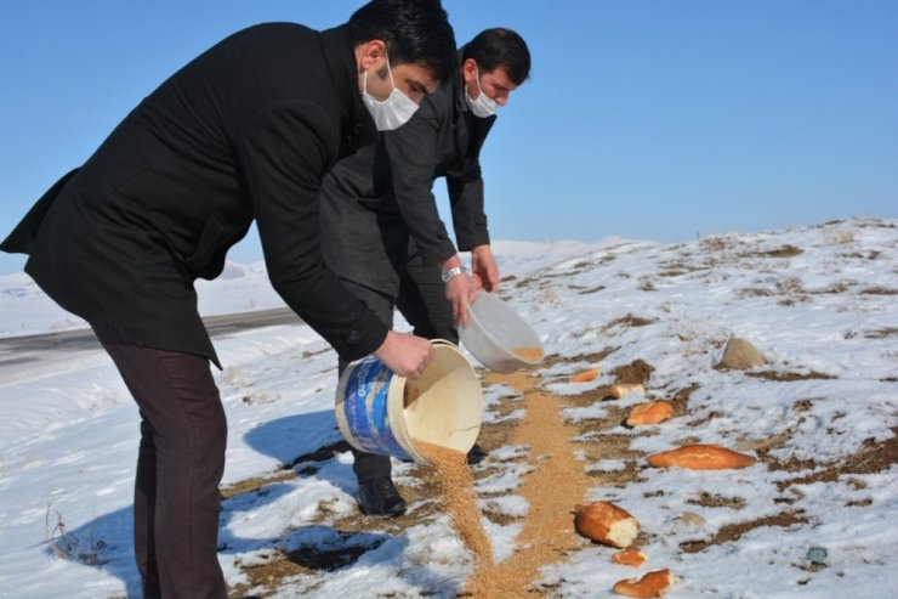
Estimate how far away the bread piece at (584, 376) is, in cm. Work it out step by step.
Endpoints: (569, 381), (599, 371)
Physical size ≈ 22.6 cm
Size in the image = √((599 − 569)² + (381 − 371)²) = 32 px
Focal length ≈ 810 px
Distance = focal length × physical size ÷ size in the image = 810 × 22.6 ÷ 32 = 572.1 cm
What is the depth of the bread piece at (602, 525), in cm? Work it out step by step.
Endpoints: (574, 515), (639, 531)
Physical size ≈ 25.0 cm
Size in the image = √((639 − 574)² + (531 − 515)²) = 67 px
Distance = focal length × physical size ÷ size in the image = 810 × 25.0 ÷ 67 = 302.2 cm
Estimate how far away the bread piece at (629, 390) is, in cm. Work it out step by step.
Endpoints: (609, 391), (645, 391)
Physical size ≈ 22.9 cm
Size in the image = 645 − 609 = 36 px
Distance = focal length × physical size ÷ size in the image = 810 × 22.9 ÷ 36 = 515.2 cm
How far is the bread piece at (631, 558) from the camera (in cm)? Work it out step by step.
Endpoints: (611, 555), (647, 560)
Physical size ≈ 12.4 cm
Size in the image = √((647 − 611)² + (560 − 555)²) = 36 px
Distance = focal length × physical size ÷ size in the image = 810 × 12.4 ÷ 36 = 279.0 cm
